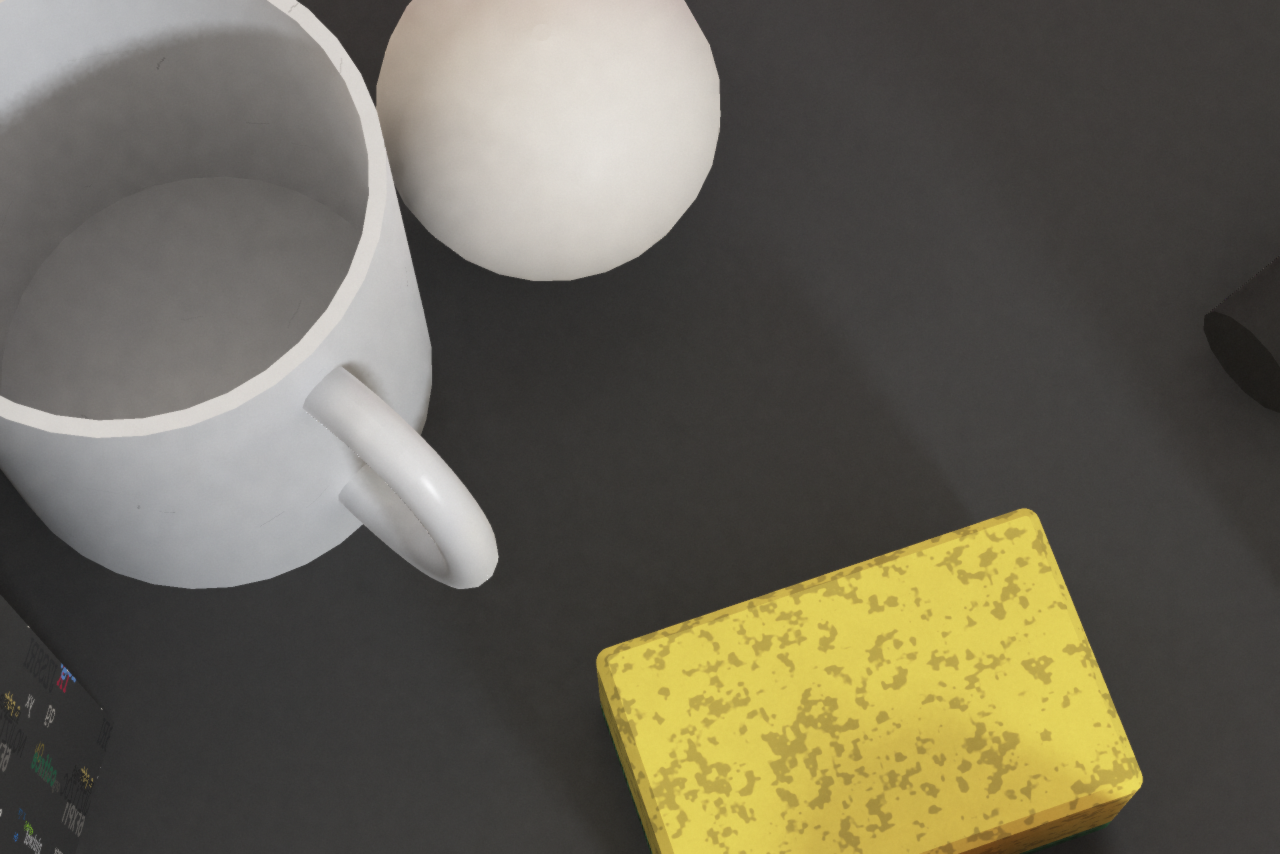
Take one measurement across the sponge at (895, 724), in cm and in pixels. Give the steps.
Physical span ~ 8.6 cm
Edges: (637, 811), (1094, 658)
Span in pixels = sqrt((1094 - 637)**2 + (811 - 658)**2) = 482 px
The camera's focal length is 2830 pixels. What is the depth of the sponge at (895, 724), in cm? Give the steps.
Depth = focal length * physical span / span in pixels = 2830 * 8.6 / 482 = 50.5 cm
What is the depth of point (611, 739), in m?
0.542
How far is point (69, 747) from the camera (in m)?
0.516
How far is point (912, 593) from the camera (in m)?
0.511
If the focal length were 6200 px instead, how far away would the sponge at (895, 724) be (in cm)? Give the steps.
Depth = focal length * physical span / span in pixels = 6200 * 8.6 / 482 = 110.6 cm
